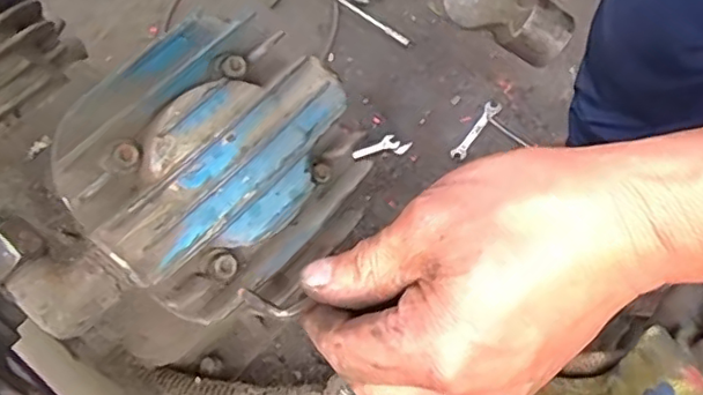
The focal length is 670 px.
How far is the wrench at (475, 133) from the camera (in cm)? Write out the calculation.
Opposite edges: (496, 102), (454, 159)
Actual size across the view ≈ 12.6 cm
Apparent size = √((496 - 454)² + (159 - 102)²) = 71 px
Distance = focal length × actual size / apparent size = 670 × 12.6 / 71 = 118.9 cm
